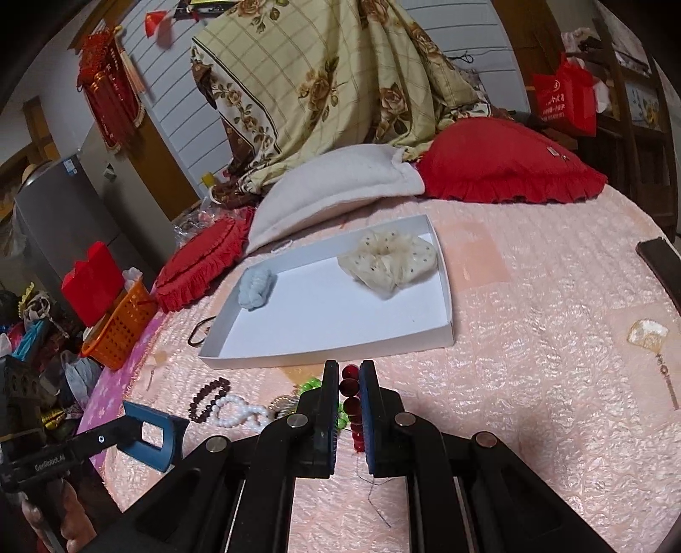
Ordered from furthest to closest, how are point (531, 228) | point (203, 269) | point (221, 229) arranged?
point (221, 229) → point (203, 269) → point (531, 228)

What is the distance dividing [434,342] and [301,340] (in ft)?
0.528

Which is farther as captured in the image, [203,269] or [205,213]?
[205,213]

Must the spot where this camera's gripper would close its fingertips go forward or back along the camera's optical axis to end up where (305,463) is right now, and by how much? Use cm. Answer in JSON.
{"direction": "back", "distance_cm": 6.4}

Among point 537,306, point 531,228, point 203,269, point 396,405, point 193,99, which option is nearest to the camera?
point 396,405

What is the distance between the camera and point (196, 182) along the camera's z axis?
3.943ft

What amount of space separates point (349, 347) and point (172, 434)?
0.176 meters

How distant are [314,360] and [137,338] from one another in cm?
67.6

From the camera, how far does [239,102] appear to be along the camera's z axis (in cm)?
80.3

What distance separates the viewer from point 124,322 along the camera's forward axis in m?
0.565

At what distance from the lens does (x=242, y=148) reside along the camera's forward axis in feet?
3.046

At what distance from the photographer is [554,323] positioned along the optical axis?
189 millimetres

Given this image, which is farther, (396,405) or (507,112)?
(507,112)

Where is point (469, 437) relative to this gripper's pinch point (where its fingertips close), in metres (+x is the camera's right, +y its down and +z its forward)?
(0.096, 0.067, 0.035)

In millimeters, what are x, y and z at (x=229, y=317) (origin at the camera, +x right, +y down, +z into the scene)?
(-190, 26, 410)

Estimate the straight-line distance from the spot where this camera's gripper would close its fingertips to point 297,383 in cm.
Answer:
16.3

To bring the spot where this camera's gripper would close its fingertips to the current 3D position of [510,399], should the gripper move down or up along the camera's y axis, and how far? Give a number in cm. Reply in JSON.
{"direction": "down", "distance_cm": 4.2}

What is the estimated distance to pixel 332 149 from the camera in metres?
0.779

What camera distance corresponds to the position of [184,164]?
3.700ft

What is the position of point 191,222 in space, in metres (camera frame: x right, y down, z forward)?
(-0.678, -0.358, 0.996)

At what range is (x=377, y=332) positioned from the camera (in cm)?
27.8

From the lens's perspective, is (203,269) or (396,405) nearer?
(396,405)

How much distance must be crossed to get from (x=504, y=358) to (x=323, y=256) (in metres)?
0.317

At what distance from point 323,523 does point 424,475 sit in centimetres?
17.2

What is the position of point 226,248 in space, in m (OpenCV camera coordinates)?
(-0.263, -0.121, 0.542)

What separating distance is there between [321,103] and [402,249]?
0.841 meters

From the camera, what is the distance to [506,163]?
332 mm
